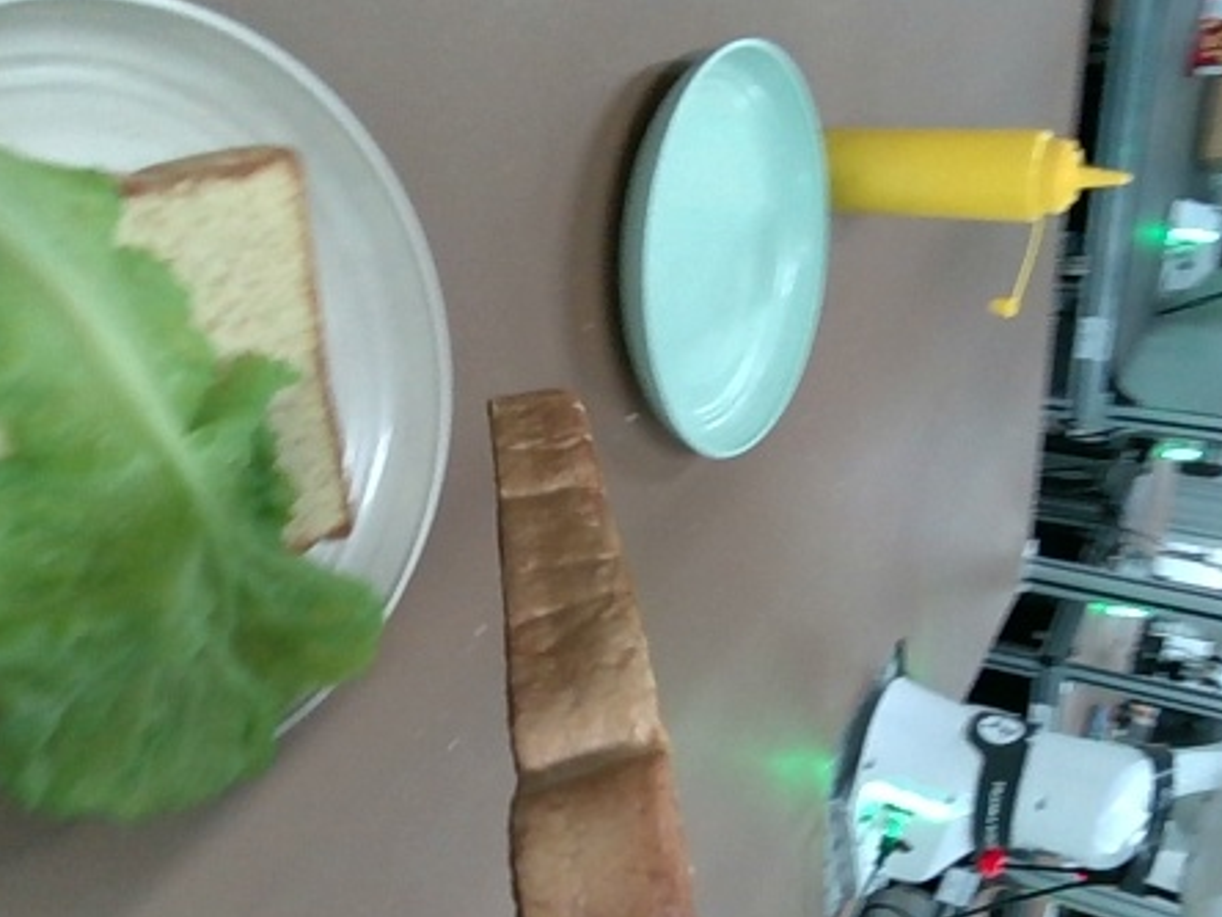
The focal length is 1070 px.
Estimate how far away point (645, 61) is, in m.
0.472
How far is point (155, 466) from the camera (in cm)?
26.4
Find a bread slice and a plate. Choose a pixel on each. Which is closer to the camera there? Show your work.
Bread slice: at (224, 213), depth ~ 28.1 cm
Plate: at (725, 240), depth ~ 55.6 cm
Comparison: 28.1 < 55.6
Closer to the camera: bread slice
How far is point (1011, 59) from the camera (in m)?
1.008
